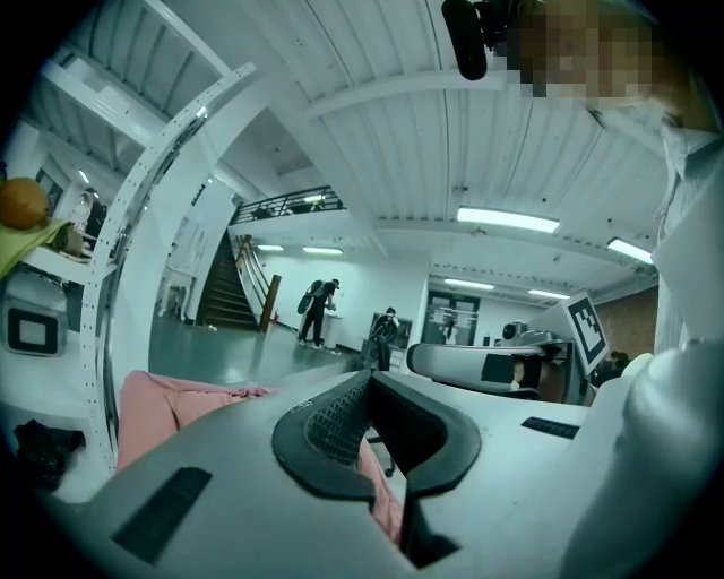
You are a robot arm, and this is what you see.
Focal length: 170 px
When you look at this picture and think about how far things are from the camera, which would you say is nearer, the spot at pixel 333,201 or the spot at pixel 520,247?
That's the spot at pixel 520,247.
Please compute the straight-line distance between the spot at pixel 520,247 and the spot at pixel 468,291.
Approximately 8.5 ft.
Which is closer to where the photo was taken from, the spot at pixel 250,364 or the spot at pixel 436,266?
It looks like the spot at pixel 250,364 is nearer.
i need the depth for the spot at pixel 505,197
Looks like 5.1 ft.
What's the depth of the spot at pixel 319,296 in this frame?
It's about 10.4 ft away.
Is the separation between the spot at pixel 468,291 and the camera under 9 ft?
No.
